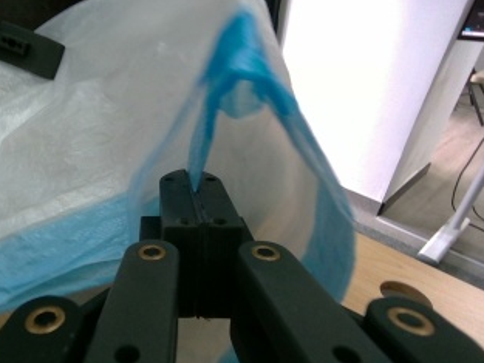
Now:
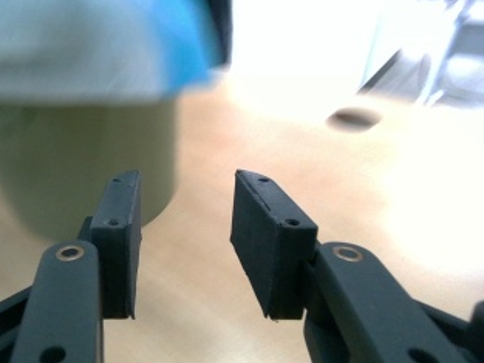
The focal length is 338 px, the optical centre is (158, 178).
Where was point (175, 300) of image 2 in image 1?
out of view
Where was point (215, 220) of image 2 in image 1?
out of view
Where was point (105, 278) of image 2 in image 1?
on the gripper
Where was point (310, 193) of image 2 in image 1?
out of view
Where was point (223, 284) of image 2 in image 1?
out of view
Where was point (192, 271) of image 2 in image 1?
out of view
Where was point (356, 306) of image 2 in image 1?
on the gripper
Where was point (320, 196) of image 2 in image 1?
out of view
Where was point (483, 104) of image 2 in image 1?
out of view
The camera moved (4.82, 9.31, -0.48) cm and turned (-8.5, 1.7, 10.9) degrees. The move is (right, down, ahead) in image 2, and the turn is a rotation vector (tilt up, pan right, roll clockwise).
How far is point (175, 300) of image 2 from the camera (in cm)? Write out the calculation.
Same point in image 1: out of view, so can't triangulate
Depth ~ 23.1 cm
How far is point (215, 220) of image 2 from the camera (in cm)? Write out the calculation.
Same point in image 1: out of view, so can't triangulate
Depth ~ 28.9 cm
